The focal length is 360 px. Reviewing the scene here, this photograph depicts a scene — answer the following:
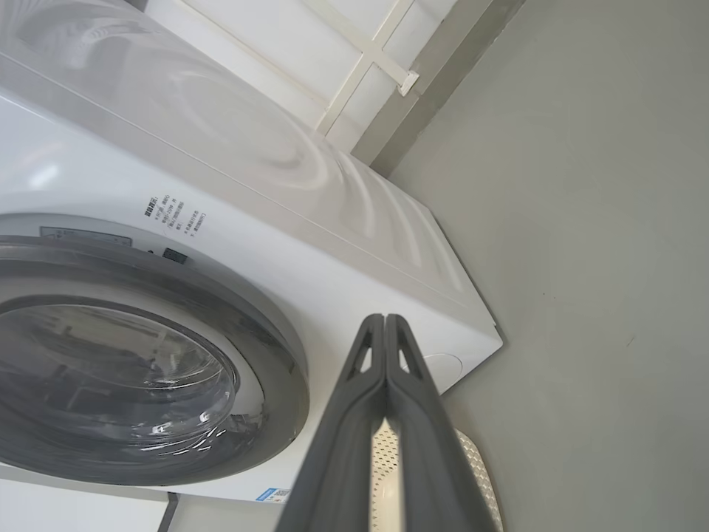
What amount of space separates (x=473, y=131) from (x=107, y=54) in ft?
2.345

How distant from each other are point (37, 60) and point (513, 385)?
24.90 inches

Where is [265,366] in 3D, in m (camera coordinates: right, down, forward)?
(-0.098, 0.111, 0.406)

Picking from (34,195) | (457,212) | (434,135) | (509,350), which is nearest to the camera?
(34,195)

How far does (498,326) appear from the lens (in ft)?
1.833

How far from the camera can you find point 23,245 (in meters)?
0.287

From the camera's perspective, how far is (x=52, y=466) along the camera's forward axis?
0.516 m

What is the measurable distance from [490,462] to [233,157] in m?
0.508

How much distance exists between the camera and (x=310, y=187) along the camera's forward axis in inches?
18.37

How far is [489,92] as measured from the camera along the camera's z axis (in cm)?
85.1

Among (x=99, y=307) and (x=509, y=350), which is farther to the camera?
(x=509, y=350)

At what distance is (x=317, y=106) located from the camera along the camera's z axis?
1066mm

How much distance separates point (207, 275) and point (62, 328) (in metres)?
0.190

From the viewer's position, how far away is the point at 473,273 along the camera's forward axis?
648mm

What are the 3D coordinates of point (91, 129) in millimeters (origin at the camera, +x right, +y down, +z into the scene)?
(-211, -110, 293)

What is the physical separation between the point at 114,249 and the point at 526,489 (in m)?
0.517

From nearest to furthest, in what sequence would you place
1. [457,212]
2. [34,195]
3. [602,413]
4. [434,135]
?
[34,195], [602,413], [457,212], [434,135]

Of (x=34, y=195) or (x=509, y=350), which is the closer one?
(x=34, y=195)

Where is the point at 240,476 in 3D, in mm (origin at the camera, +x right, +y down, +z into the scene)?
(-202, 373, 646)

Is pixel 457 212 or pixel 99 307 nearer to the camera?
pixel 99 307

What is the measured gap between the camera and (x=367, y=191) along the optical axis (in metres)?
0.601

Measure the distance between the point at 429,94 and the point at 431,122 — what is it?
0.078 metres

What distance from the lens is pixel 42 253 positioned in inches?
11.46
